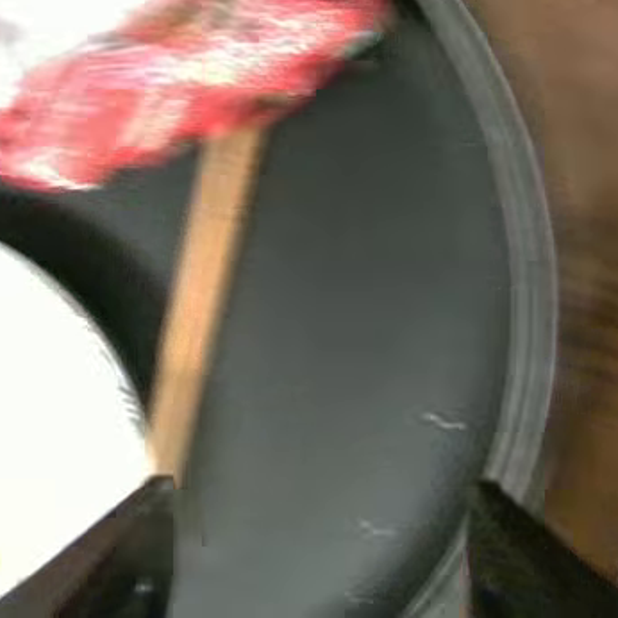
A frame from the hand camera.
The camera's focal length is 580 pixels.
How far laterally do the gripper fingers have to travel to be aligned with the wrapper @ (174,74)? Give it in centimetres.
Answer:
left 4.5 cm
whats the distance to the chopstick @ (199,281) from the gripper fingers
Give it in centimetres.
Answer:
13.2 cm
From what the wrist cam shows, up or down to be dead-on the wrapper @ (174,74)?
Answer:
up
